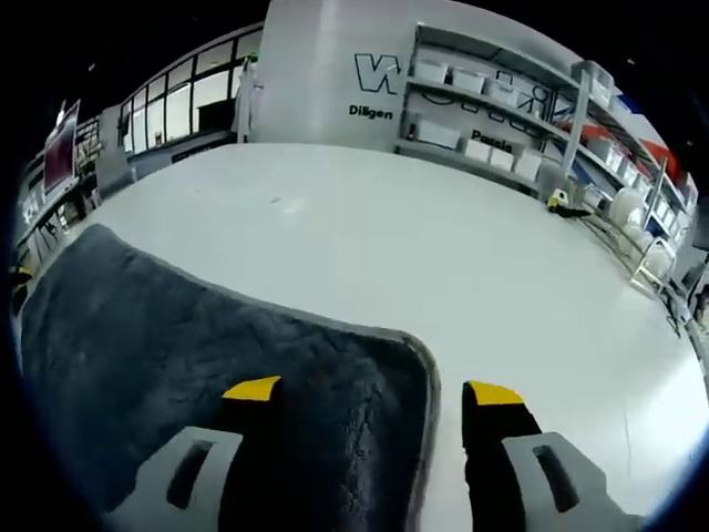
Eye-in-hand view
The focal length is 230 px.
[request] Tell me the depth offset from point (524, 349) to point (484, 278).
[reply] Around 3.0 in deeper.
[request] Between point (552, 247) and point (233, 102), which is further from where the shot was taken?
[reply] The farther one is point (233, 102).
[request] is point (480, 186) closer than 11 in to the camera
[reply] nope
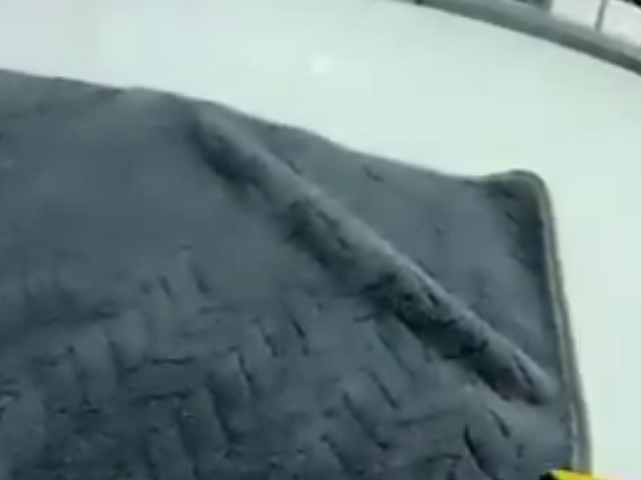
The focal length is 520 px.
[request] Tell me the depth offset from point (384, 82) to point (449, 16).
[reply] Around 17.9 in deeper.
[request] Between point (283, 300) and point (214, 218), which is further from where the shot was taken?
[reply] The farther one is point (214, 218).
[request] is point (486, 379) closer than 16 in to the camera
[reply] yep
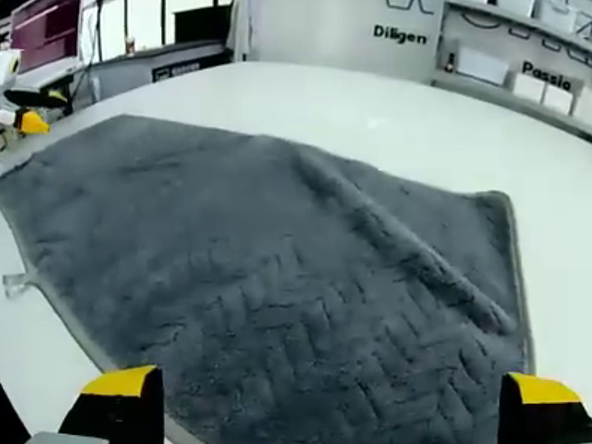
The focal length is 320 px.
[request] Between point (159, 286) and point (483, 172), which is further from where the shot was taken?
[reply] The farther one is point (483, 172).
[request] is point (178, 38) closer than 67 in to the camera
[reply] nope
